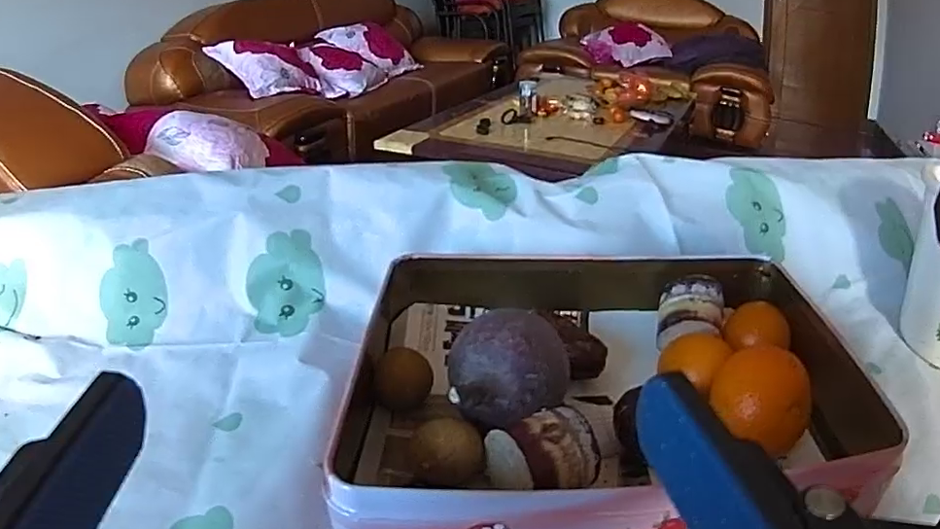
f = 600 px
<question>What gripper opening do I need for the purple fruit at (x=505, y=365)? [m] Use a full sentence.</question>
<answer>The real width of the purple fruit at (x=505, y=365) is roughly 0.047 m.</answer>
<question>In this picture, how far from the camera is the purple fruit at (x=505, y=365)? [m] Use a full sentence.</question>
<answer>The purple fruit at (x=505, y=365) appears at a camera distance of 0.208 m.</answer>
